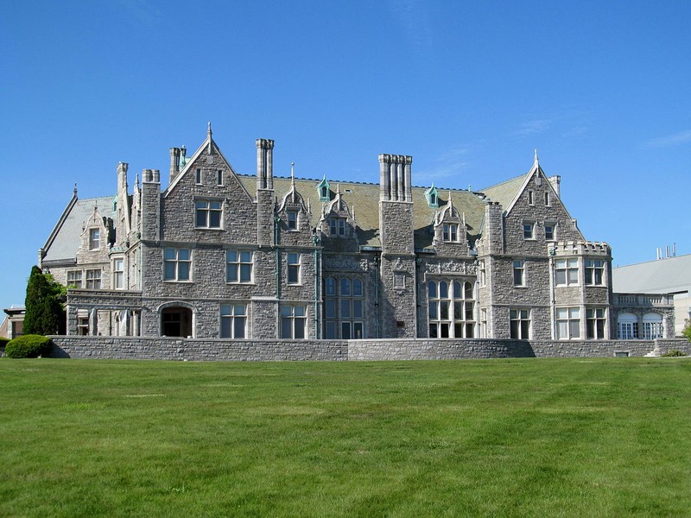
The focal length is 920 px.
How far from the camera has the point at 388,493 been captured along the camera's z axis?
464 inches

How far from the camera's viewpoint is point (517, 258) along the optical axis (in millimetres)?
57719

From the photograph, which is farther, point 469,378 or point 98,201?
point 98,201

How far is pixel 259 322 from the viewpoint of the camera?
2004 inches

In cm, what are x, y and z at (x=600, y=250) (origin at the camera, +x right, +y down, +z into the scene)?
(1574, -51, 5684)

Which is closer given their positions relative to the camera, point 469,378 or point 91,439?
point 91,439

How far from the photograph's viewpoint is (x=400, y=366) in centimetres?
3519

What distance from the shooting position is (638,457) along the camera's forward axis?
14.0 meters

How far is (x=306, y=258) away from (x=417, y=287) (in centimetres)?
778

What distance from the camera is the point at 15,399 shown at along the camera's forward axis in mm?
19516

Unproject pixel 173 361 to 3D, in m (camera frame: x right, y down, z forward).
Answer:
(-7.47, 4.44, 39.94)

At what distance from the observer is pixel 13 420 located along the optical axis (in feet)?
53.5

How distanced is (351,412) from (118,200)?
4409 cm

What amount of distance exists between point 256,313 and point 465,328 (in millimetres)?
14027

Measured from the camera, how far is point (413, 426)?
1639cm

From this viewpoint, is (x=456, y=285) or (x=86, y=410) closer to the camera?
(x=86, y=410)

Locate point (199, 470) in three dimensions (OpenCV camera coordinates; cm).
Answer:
(-202, 292, 1270)

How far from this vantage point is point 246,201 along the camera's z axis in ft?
169

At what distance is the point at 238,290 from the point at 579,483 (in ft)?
130

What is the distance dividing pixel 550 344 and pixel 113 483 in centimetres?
4206

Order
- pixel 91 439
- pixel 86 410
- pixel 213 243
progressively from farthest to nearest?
pixel 213 243
pixel 86 410
pixel 91 439

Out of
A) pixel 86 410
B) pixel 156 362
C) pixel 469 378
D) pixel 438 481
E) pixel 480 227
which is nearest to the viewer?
pixel 438 481

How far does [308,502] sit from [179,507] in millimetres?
1570
